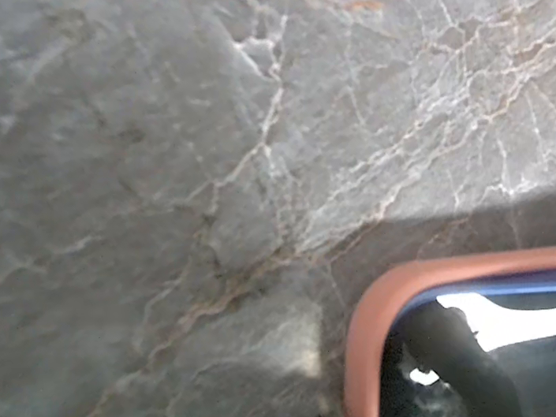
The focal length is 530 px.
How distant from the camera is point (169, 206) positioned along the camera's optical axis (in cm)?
9.1

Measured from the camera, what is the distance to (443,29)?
9.7 cm

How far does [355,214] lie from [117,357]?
4.3cm

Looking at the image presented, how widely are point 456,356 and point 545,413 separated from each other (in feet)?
0.08

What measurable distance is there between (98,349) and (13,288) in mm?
14

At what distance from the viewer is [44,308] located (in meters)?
0.09

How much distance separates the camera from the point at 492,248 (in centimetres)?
10.8

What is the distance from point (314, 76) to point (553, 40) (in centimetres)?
5.6

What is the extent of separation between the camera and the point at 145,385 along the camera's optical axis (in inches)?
3.75

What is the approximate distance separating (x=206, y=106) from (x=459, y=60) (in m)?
0.05

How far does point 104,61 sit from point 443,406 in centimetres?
7.6

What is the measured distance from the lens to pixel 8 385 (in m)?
0.09

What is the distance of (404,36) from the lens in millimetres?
96

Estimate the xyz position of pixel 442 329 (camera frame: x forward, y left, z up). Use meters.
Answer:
(0.091, -0.029, -0.020)

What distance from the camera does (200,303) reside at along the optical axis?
0.10 meters

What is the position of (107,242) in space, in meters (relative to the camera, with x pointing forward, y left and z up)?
(0.090, 0.024, -0.004)

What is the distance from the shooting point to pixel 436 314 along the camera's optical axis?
0.295ft

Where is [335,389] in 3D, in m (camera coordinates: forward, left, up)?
(0.104, -0.012, -0.031)
